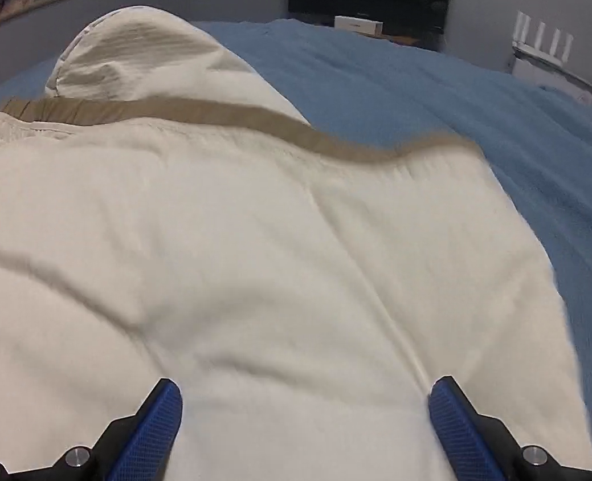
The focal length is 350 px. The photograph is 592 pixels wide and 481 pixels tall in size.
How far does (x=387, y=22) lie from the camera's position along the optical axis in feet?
4.240

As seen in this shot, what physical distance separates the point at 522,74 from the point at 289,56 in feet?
3.797

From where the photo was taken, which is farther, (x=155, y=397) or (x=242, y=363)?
(x=242, y=363)

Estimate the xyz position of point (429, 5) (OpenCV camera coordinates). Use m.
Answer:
(0.534, -1.024, 1.167)

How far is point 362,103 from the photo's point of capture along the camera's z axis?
1.217ft

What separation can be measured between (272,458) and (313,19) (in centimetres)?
174.6

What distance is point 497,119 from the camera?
15.10 inches

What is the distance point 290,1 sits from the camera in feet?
4.631

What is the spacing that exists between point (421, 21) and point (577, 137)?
3.826ft

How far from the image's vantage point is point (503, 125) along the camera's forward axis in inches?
14.66

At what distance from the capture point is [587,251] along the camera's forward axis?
0.687ft

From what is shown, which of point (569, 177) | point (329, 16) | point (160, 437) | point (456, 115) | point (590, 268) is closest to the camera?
point (160, 437)

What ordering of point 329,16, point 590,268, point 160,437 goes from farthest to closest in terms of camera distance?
point 329,16
point 590,268
point 160,437

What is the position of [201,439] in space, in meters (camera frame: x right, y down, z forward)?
(-0.032, 0.064, 0.098)

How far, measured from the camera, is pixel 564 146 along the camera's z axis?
0.346 meters

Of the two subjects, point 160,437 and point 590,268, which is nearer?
point 160,437

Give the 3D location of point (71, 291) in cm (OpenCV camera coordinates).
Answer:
(-10.1, 1.9, 13.4)

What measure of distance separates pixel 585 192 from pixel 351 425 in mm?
348

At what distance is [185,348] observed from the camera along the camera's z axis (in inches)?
4.84

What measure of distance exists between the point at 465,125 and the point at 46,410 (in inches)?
17.09

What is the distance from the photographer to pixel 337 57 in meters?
0.531

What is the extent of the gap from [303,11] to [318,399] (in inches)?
68.72

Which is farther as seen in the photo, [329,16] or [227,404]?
[329,16]
